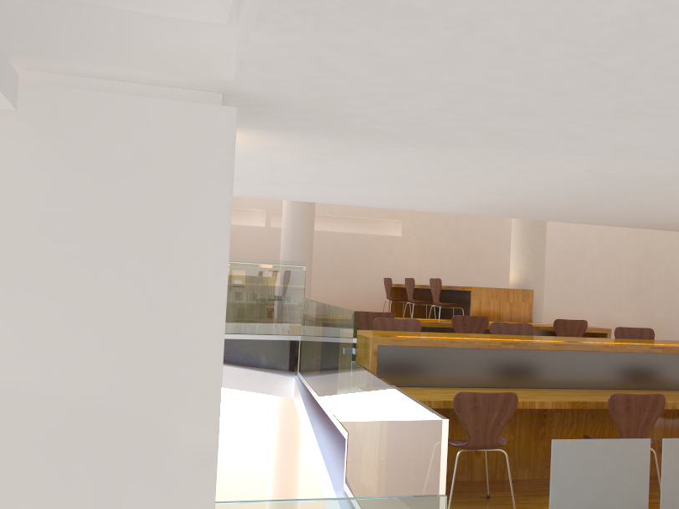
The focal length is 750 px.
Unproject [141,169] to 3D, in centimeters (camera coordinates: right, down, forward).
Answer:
(-30, -13, 116)

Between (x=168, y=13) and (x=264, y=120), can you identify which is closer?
(x=168, y=13)

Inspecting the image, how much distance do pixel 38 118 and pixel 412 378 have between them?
3.95 meters

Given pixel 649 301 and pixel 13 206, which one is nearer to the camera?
pixel 13 206

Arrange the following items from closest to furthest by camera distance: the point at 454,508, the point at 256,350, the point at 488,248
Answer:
the point at 454,508 → the point at 256,350 → the point at 488,248

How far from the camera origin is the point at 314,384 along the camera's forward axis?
21.3 feet

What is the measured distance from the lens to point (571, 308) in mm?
10960

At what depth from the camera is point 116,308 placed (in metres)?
1.14

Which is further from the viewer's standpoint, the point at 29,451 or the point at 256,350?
the point at 256,350

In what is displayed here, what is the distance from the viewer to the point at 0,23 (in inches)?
42.3

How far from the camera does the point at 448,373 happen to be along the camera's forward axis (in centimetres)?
489

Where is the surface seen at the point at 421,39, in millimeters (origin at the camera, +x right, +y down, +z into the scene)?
(99, -260, 900)

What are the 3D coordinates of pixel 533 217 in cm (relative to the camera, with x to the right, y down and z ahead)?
(77, -14, 292)

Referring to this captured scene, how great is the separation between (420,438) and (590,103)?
2.13 m

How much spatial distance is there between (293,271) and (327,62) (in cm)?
685

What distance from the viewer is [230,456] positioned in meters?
11.3

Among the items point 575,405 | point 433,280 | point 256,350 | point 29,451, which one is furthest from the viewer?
point 433,280

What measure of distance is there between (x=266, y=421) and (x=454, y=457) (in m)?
7.03

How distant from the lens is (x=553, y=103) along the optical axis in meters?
1.16

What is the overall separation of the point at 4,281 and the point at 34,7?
394 mm

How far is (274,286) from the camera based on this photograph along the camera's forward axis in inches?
306

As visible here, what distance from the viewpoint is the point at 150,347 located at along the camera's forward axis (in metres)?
1.15

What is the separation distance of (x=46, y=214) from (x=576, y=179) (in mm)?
1304
